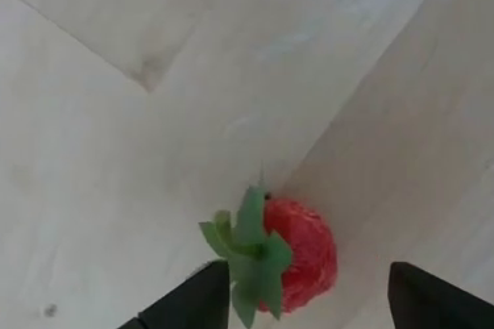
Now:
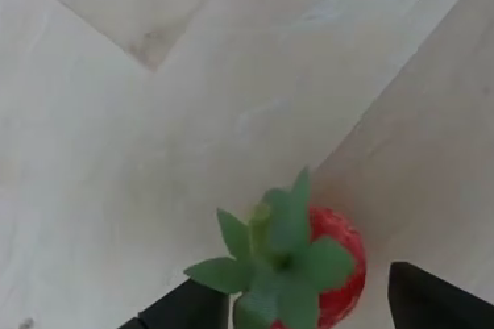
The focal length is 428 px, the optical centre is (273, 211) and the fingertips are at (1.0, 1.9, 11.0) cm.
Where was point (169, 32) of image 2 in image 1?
[164, 58]
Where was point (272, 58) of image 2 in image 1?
[252, 76]
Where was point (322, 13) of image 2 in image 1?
[295, 38]
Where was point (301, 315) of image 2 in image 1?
[273, 295]
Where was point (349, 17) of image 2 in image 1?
[317, 41]
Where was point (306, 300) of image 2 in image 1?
[275, 281]
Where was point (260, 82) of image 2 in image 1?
[242, 96]
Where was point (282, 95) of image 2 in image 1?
[262, 106]
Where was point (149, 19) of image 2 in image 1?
[147, 47]
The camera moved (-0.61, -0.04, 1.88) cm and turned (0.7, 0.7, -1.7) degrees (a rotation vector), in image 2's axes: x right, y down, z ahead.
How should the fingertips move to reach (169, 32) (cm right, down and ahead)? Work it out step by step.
In image 1: (164, 58)
Lens distortion: small
Without the rotation = (164, 58) rotated by (-0.7, -0.7, 1.7) degrees = (163, 60)
Disparity in y = 60 − 32 = 28 px
Pixels from centre = 60 − 211 = -151 px
Depth = (focal length × move down − pixels from centre × move ahead) / disparity = (428 × (-0.04) − (-151) × 1.88) / 28 = (-17.12 − (-283.88)) / 28 = 266.76 / 28 = 9.5 cm
Right of the camera = (x − centre x) × depth / focal length = (169 − 273) × 9.5 / 428 = -2.3 cm
Down from the camera = (y − centre y) × depth / focal length = (32 − 211) × 9.5 / 428 = -4.0 cm
Offset = (right, down, depth) − fingertips = (-2.3, -4.0, 9.5) − (1.0, 1.9, 11.0) = (-3.3, -5.9, -1.5) cm
Between the fingers? no
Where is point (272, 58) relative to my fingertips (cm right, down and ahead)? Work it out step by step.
In image 1: (252, 76)
Lens distortion: small
Without the rotation = (252, 76) rotated by (-0.7, -0.7, 1.7) degrees = (251, 81)
Disparity in y = 81 − 58 = 23 px
Pixels from centre = 81 − 211 = -130 px
Depth = (focal length × move down − pixels from centre × move ahead) / disparity = (428 × (-0.04) − (-130) × 1.88) / 23 = (-17.12 − (-244.4)) / 23 = 227.28 / 23 = 9.9 cm
Right of the camera = (x − centre x) × depth / focal length = (272 − 273) × 9.9 / 428 = 0.0 cm
Down from the camera = (y − centre y) × depth / focal length = (58 − 211) × 9.9 / 428 = -3.5 cm
Offset = (right, down, depth) − fingertips = (0.0, -3.5, 9.9) − (1.0, 1.9, 11.0) = (-1.0, -5.4, -1.1) cm
Between the fingers? no
